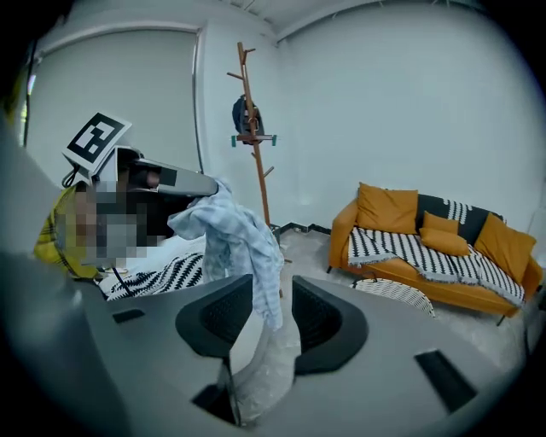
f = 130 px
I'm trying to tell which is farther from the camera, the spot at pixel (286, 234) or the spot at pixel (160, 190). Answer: That's the spot at pixel (286, 234).
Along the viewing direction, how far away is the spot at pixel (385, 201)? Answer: It's 80.8 centimeters away.
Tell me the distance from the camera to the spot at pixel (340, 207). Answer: Somewhere near 133.7 centimeters.
